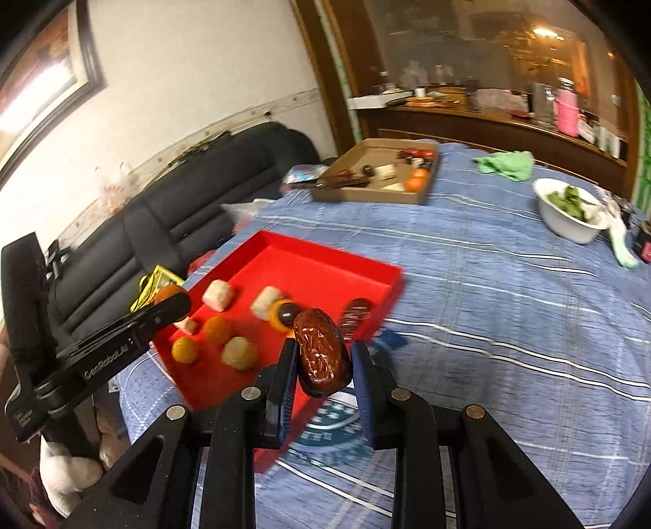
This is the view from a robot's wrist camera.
Question: Say how far the surface at x=472, y=281 is from the surface at x=282, y=225.
Answer: around 32 centimeters

Question: Report the depth difference of the surface at x=492, y=116 with respect to the surface at x=472, y=281.
Answer: around 28 centimeters

Question: checking depth order, the surface at x=315, y=86 or the surface at x=388, y=476 nearer the camera?
Answer: the surface at x=388, y=476

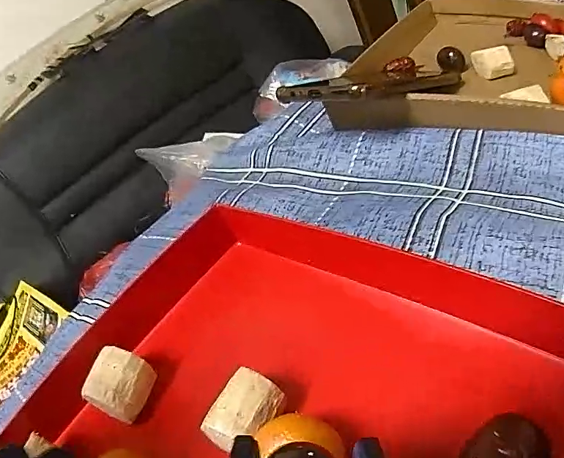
Question: Say how far the surface at x=40, y=115 is from the surface at x=231, y=196.
Answer: around 89 centimeters

Question: Report the depth difference of the surface at x=76, y=27 with respect to the surface at x=550, y=227.
Answer: around 89 centimeters

Question: checking depth order, the surface at x=318, y=235 or the surface at x=231, y=196 nearer the camera?
Answer: the surface at x=318, y=235

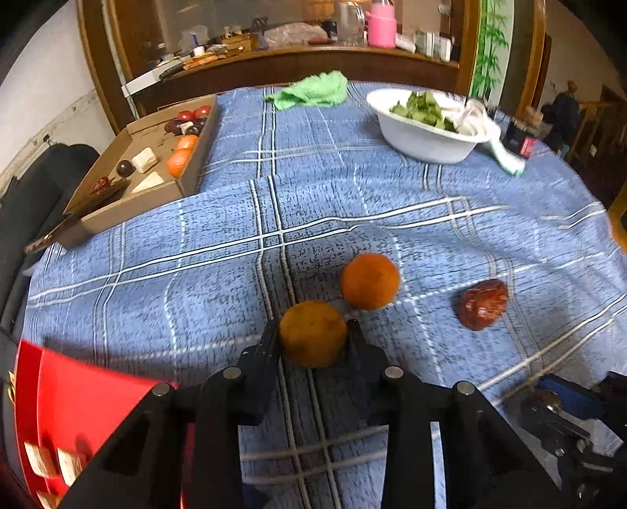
Question: Say how far the surface at x=325, y=210 is from the surface at x=439, y=195.
Answer: around 10 centimeters

Question: Report the depth difference of the surface at x=178, y=229 with respect to the surface at x=424, y=245.
Answer: around 4 centimeters

Question: checking depth order, the surface at x=334, y=196 or the surface at x=297, y=155 nearer the camera?
Answer: the surface at x=334, y=196

